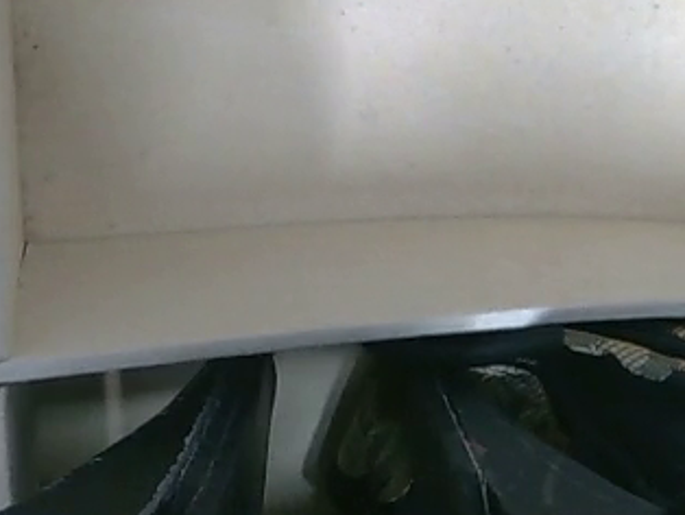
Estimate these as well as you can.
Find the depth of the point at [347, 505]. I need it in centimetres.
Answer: approximately 16 centimetres
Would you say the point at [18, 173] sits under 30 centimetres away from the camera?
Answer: yep
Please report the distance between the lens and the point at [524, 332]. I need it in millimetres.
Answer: approximately 121 millimetres
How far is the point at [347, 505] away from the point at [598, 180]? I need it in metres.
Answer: approximately 0.08 metres
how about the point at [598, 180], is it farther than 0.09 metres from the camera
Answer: yep
